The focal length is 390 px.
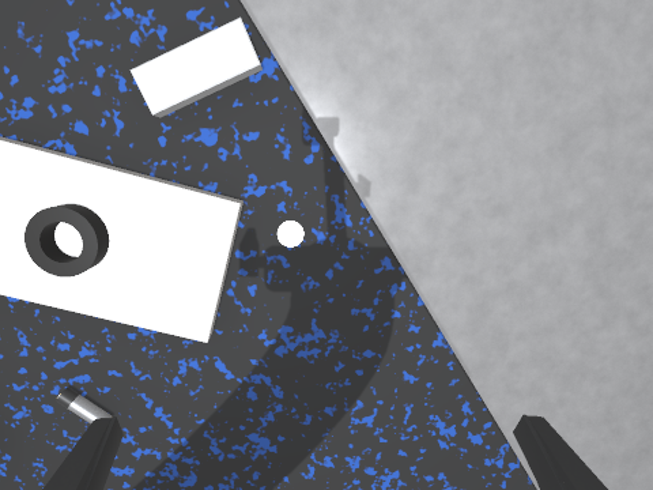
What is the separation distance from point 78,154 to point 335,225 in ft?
0.727

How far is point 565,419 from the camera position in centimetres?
121.6

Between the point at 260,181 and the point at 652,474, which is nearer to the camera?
the point at 260,181

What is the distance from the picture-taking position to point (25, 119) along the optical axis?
29.9 cm

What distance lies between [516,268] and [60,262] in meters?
1.083

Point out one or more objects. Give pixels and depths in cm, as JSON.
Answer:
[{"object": "block", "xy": [196, 68], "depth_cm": 28.4}, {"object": "coin", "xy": [290, 233], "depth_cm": 33.6}, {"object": "box", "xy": [138, 214], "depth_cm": 30.2}, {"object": "battery", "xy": [80, 406], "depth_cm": 34.3}]

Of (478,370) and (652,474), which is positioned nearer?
(478,370)

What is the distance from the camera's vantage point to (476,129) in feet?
3.303

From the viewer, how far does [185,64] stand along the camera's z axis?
28.3cm

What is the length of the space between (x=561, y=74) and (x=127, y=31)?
1.042m

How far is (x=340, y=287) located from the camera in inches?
13.90

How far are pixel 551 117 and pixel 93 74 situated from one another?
1053 mm

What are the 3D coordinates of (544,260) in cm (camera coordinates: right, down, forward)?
(58.8, 4.2, 109.9)

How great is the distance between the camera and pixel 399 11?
0.931 meters

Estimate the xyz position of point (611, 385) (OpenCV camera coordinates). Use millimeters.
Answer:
(832, 413, 1203)

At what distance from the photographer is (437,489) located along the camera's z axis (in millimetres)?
409

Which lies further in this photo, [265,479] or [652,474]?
[652,474]

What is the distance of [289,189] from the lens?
330mm
